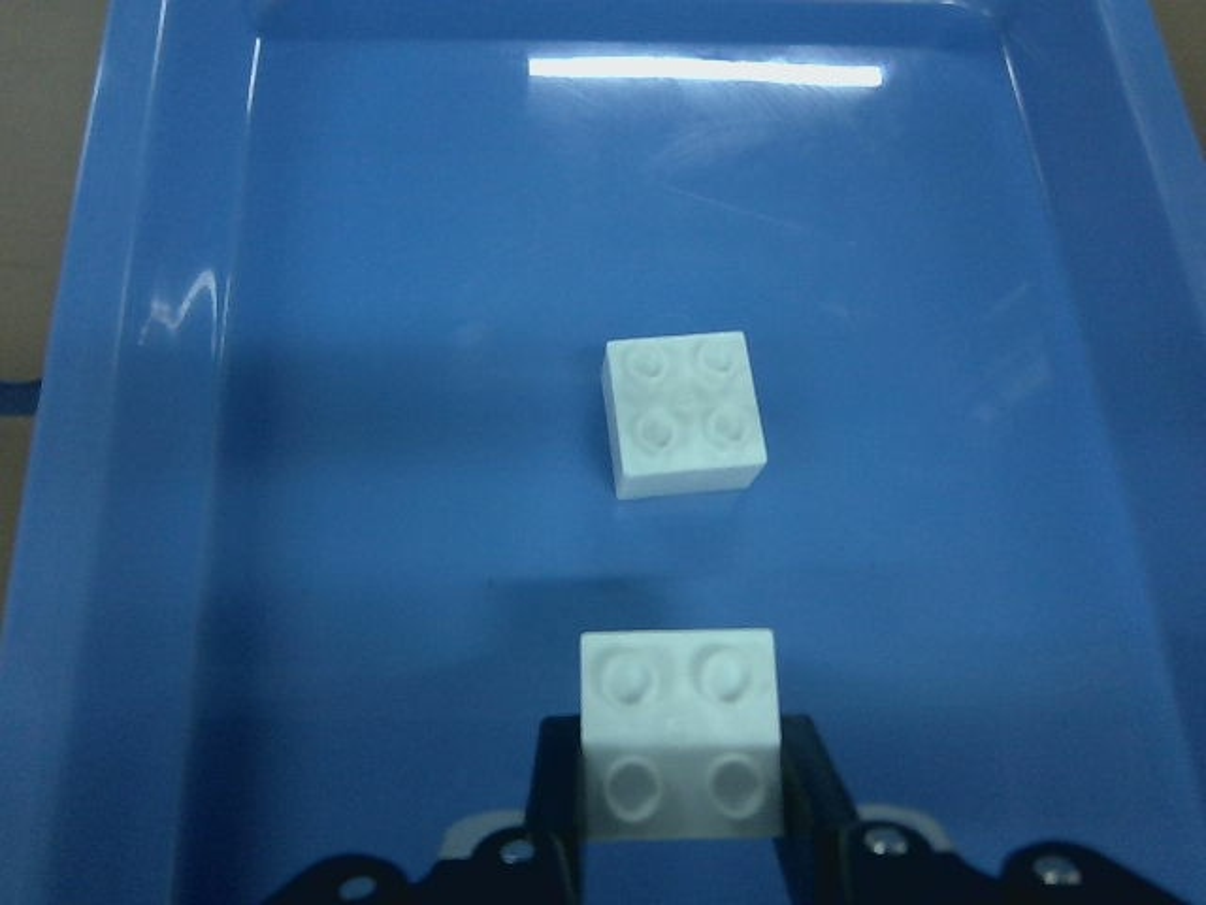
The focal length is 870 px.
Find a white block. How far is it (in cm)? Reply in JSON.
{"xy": [684, 425], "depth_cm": 19.0}
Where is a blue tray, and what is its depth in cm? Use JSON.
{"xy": [328, 536], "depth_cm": 19.6}
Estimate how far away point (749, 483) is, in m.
0.202
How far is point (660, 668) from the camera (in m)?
0.142
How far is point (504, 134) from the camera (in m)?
0.236
